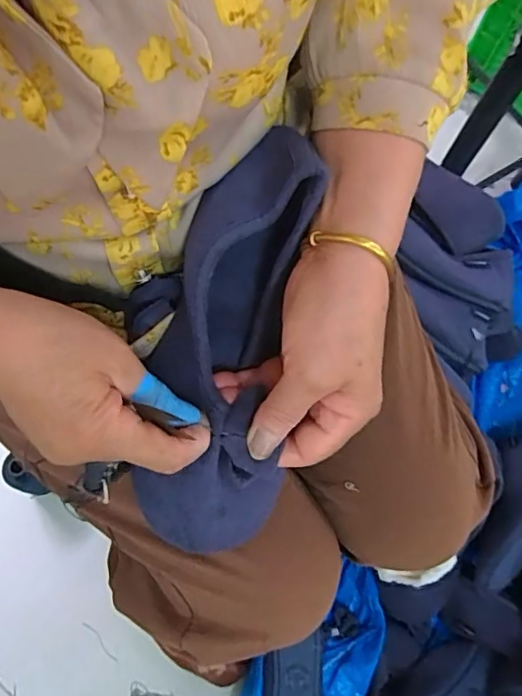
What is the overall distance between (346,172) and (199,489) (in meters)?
0.190

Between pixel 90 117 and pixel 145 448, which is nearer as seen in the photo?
pixel 90 117

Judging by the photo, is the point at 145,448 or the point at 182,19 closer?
the point at 182,19

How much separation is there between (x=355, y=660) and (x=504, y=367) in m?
0.477

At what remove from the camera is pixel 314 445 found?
29.5 centimetres

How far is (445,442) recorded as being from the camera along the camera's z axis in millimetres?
347

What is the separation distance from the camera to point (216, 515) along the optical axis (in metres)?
0.295

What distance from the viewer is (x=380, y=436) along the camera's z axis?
1.114ft

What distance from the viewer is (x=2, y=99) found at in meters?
0.189

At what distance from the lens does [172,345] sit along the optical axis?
33.1cm

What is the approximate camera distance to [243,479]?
30.0 centimetres

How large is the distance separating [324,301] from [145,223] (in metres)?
0.106

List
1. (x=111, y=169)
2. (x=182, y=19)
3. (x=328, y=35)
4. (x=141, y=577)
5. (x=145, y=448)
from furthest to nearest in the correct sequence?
(x=141, y=577) → (x=328, y=35) → (x=145, y=448) → (x=111, y=169) → (x=182, y=19)

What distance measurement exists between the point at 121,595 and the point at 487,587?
0.477 meters

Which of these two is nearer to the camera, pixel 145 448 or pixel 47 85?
pixel 47 85

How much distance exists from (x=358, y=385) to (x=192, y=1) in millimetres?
181

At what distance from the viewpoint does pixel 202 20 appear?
0.200m

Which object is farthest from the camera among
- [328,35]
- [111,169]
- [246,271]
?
[246,271]

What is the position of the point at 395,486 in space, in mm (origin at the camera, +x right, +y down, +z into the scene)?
(83, 87, 335)

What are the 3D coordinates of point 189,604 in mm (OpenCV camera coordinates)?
(-48, 173, 351)

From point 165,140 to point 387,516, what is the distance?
9.93 inches

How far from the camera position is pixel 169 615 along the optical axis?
362mm

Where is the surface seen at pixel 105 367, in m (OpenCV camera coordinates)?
(-0.078, 0.010, 0.259)
